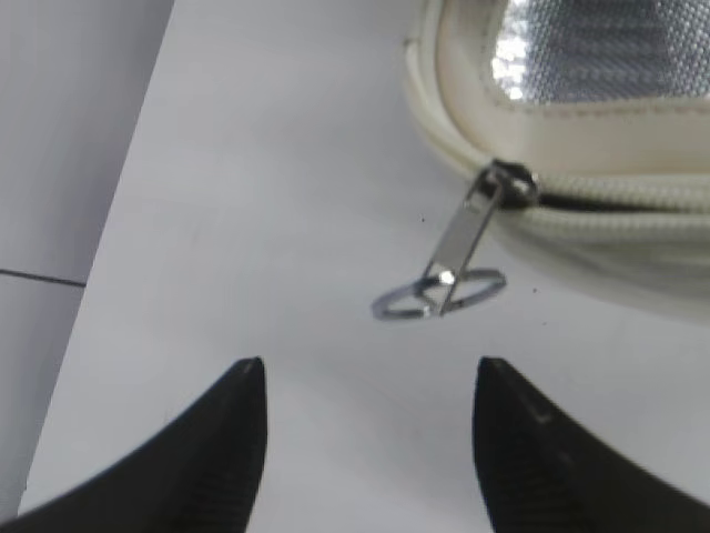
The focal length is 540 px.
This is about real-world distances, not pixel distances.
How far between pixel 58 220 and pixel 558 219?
36.5cm

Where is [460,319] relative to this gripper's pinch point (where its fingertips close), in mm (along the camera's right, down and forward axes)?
(45, 0, 125)

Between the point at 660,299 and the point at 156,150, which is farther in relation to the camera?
the point at 156,150

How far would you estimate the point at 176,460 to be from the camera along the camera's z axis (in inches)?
3.06

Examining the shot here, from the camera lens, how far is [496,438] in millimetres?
101

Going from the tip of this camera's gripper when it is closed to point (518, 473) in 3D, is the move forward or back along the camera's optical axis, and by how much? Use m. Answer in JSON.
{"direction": "back", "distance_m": 0.030}

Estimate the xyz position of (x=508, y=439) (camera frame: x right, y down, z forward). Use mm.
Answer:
(27, 33, 95)

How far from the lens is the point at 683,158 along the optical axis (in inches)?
3.48

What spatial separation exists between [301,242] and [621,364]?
16.3 cm

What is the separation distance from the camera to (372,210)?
0.28 metres

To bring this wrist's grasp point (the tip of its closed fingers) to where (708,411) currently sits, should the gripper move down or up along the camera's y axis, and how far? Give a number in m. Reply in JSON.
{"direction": "down", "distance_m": 0.026}

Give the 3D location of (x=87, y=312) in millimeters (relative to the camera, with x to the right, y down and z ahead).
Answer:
(-177, 42, 363)

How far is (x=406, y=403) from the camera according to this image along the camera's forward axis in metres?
0.25

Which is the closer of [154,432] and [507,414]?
[507,414]

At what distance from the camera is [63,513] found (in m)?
0.06

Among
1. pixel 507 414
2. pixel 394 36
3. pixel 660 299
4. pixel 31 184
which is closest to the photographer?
pixel 507 414

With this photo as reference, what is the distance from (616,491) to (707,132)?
57mm

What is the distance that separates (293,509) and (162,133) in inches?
9.77

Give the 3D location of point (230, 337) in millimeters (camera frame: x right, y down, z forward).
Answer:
(-69, 49, 304)

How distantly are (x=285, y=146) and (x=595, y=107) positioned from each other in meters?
0.24

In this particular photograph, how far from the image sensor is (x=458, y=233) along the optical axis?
10.02 inches

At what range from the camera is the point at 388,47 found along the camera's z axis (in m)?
0.30

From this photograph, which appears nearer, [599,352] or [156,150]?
[599,352]

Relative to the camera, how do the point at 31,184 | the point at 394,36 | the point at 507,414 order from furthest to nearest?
the point at 31,184, the point at 394,36, the point at 507,414

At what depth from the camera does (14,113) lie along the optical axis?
1.127 feet

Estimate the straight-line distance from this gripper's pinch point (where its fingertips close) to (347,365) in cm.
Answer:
14.8

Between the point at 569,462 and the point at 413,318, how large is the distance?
0.18 metres
